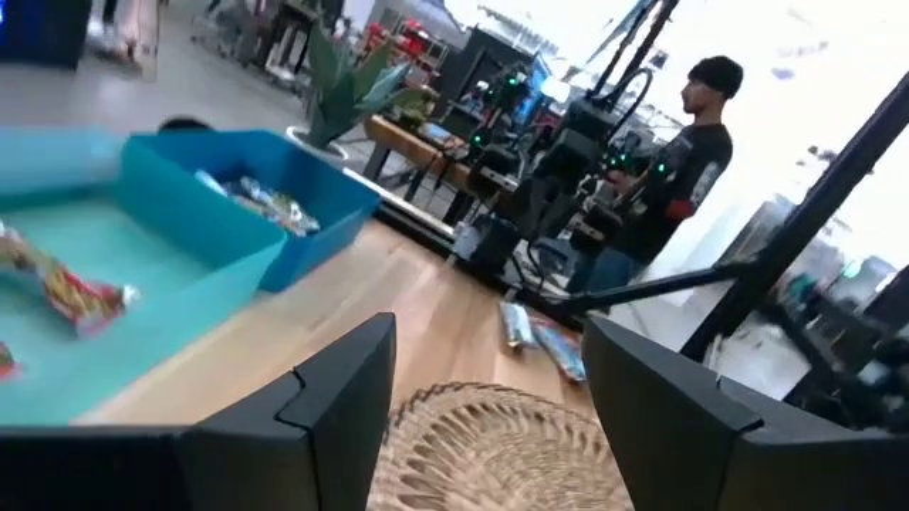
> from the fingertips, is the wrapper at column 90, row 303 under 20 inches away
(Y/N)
Y
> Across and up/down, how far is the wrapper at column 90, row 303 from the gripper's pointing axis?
left by 9.4 inches, down by 2.6 inches
